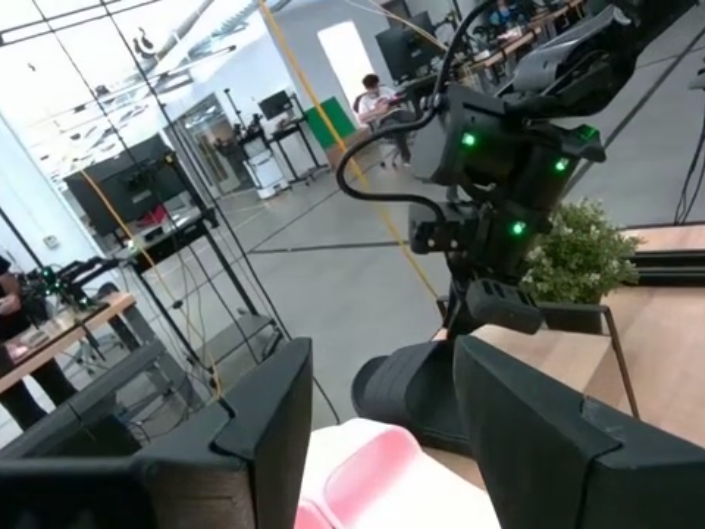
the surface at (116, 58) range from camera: 3.40 metres
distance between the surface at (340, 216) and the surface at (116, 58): 2.50 metres
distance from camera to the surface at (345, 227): 4.65 metres
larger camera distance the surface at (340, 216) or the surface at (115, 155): the surface at (340, 216)
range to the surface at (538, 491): 0.07 metres
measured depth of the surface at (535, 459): 0.07 metres
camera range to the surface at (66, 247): 2.91 metres
